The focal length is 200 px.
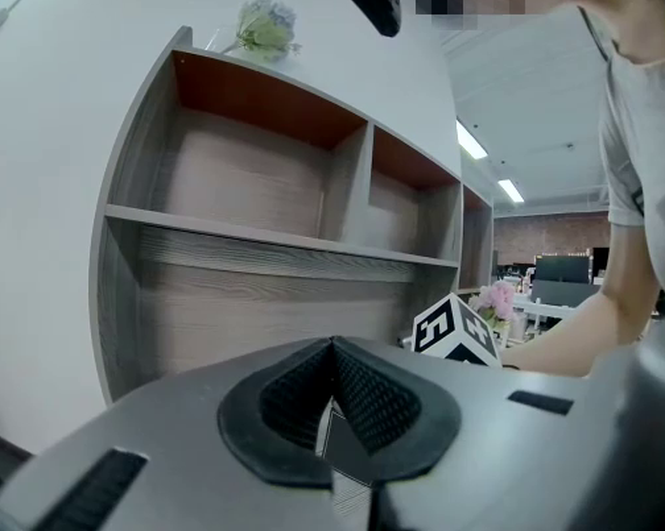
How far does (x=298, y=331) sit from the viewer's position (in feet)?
1.285

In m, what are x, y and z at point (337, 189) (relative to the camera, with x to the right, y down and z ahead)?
(0.008, -0.138, 0.338)

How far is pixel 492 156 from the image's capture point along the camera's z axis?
7.687 ft

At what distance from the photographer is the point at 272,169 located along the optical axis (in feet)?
1.079

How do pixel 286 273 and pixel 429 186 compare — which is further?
pixel 429 186

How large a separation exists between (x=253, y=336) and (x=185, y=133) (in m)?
0.382

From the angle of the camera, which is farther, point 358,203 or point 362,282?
point 362,282

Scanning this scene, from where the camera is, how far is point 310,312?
15.77 inches

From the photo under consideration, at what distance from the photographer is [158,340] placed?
10.41 inches

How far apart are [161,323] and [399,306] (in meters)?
0.532

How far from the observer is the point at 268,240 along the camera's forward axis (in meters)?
0.211

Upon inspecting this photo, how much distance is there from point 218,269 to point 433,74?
1.124 meters

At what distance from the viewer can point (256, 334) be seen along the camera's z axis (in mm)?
351

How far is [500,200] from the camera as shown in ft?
12.149

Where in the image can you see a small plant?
(265, 29)

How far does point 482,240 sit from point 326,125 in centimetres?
61.9

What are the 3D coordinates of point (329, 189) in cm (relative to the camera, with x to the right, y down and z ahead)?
(-0.7, -14.9, 36.6)

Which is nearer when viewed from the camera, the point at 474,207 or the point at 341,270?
the point at 341,270
